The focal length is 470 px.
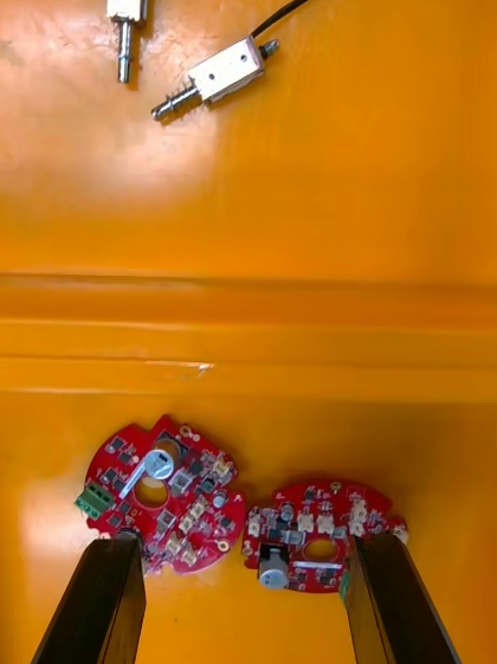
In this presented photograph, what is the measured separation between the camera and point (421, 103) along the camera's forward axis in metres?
0.21

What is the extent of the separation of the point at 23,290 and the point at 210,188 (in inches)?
3.89

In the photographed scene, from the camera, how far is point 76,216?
0.23 metres

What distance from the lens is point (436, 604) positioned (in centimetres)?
28.8

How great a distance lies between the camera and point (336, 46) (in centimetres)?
20.3

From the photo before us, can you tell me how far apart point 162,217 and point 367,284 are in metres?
0.11

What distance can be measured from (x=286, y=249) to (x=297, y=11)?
10.3cm

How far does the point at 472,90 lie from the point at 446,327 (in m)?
0.12

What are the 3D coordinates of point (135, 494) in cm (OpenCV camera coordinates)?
(-6.4, 9.1, 26.1)

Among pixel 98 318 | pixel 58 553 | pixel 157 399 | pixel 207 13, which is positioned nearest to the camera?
pixel 98 318

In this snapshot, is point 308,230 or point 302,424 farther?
point 302,424

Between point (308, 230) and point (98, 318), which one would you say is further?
point (308, 230)

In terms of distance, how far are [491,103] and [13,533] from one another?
0.34 meters

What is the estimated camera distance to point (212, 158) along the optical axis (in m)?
0.22

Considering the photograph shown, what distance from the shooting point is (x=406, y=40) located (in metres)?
0.20

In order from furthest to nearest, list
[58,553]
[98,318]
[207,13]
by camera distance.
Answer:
[58,553], [207,13], [98,318]

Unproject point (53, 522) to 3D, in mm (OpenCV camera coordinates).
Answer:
(-115, 113, 273)

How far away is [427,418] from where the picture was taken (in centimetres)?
25.1

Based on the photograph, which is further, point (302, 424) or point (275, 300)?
point (302, 424)

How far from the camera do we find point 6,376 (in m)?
0.18

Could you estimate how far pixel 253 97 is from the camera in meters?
0.21

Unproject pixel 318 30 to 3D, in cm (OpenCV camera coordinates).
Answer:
(3.1, -13.2, 20.2)
